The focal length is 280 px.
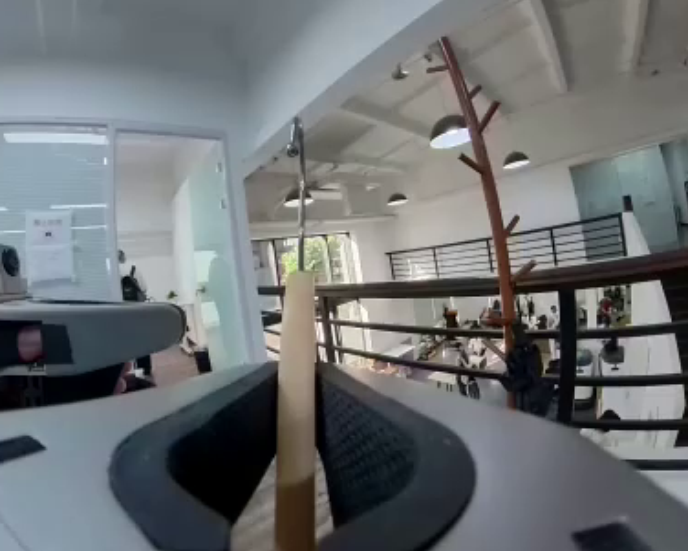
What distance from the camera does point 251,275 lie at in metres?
2.697

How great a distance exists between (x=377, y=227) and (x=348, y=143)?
420.3 cm

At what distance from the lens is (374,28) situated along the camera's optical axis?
132.9 cm

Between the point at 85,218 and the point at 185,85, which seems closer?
the point at 85,218

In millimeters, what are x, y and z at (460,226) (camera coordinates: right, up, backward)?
(3688, 1473, -8510)

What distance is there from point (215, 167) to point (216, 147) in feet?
0.738

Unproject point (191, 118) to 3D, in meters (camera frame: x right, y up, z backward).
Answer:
(-1.532, 1.585, -2.249)

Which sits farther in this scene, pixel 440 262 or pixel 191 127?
pixel 440 262

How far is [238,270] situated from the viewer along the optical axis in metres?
2.609

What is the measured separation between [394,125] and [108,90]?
5.454m

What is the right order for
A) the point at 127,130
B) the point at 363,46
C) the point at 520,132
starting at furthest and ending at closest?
the point at 520,132 → the point at 127,130 → the point at 363,46

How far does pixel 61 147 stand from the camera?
4.933ft

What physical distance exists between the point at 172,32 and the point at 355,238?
818.7 centimetres

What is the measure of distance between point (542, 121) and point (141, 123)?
8.598 meters

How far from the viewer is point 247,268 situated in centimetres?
267.3

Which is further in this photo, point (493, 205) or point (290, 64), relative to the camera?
point (290, 64)

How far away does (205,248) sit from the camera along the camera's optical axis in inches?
119.12

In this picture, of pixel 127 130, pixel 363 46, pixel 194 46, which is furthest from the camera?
pixel 194 46

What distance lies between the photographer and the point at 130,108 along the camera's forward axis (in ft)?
6.064

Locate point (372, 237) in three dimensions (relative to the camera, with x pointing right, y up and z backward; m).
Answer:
(1.059, 1.394, -10.181)

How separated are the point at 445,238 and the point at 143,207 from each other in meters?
8.550

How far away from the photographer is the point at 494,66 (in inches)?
169.36

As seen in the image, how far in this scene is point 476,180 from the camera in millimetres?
7730
